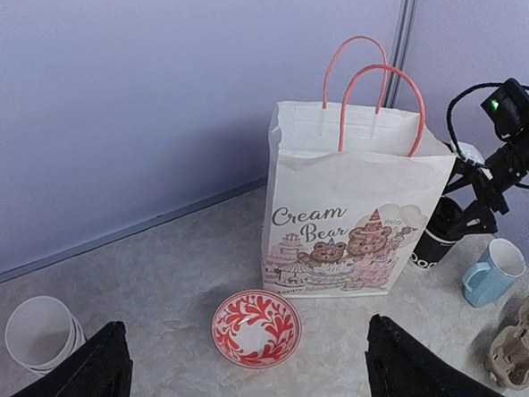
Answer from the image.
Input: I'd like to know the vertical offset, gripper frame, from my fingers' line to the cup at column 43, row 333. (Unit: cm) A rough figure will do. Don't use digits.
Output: Twenty centimetres down.
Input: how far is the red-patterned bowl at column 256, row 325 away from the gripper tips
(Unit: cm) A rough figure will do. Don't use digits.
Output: Thirty-six centimetres.
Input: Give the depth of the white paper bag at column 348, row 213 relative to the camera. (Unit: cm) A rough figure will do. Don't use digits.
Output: Thirty-four centimetres.
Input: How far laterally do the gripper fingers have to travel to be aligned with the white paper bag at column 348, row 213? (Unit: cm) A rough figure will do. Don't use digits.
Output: Twelve centimetres to the right.
